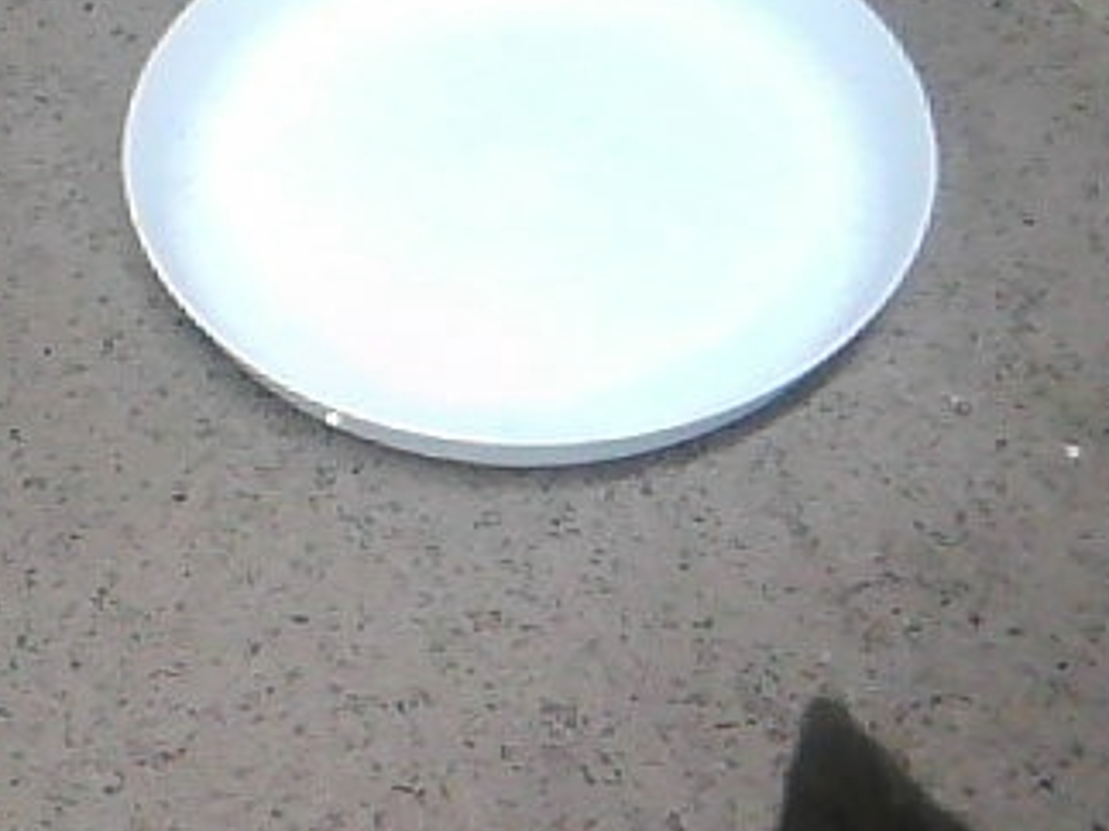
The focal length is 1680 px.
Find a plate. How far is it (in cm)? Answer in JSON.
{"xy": [523, 169], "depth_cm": 39.8}
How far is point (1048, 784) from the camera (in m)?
0.31
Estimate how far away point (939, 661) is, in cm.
32.2
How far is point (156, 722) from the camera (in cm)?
32.2
